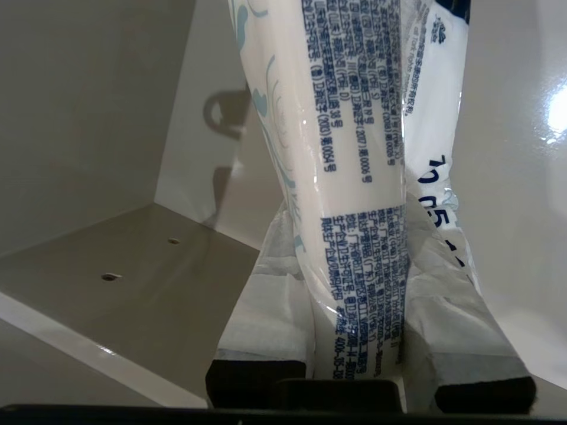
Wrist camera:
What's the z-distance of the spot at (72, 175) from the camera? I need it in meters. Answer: It's 0.237 meters away.
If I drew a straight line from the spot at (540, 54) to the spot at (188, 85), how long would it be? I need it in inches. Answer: About 9.5 inches.
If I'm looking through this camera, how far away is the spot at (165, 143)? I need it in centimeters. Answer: It's roughly 31.8 centimeters from the lens.
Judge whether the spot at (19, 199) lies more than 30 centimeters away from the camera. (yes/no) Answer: No
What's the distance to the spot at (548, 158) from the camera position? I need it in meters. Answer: 0.230 meters, roughly.
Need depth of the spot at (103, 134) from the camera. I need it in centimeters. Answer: Around 24.8 centimeters.
